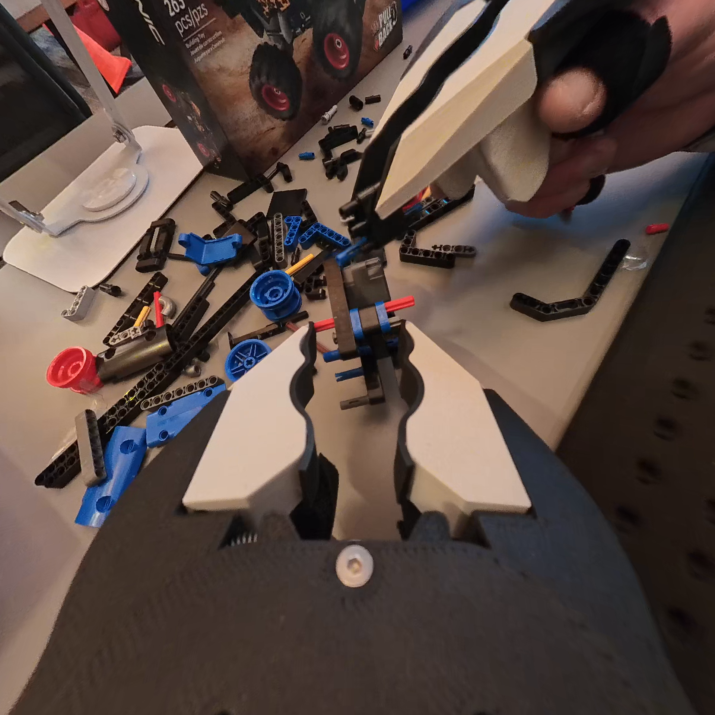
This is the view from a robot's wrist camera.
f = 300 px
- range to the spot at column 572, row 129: 0.109 m.
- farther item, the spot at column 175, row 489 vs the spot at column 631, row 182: The spot at column 631, row 182.
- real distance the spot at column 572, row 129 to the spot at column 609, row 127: 0.073 m.
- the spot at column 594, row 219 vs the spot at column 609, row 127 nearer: The spot at column 609, row 127.
